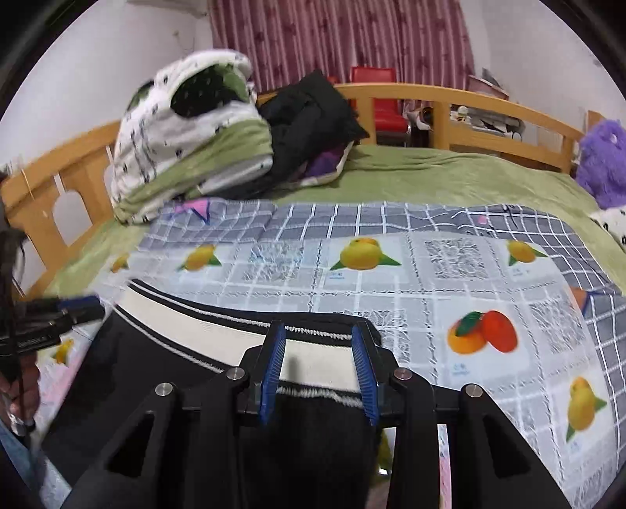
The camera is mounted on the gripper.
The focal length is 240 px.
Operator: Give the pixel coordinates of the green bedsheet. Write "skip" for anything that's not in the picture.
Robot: (430, 172)
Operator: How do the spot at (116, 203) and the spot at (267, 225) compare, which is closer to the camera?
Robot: spot at (267, 225)
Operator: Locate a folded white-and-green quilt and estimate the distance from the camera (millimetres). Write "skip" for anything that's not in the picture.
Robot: (187, 137), 439 millimetres
